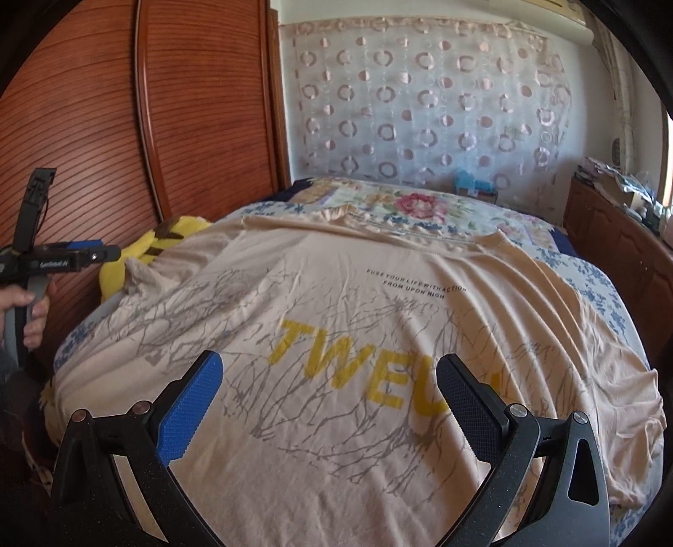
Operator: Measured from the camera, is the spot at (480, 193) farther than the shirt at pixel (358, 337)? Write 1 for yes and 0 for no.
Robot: 1
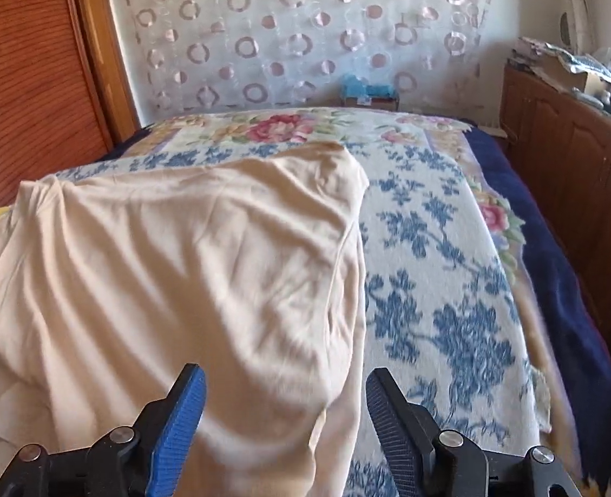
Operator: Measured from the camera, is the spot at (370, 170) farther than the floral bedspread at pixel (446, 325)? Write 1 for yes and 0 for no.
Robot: 1
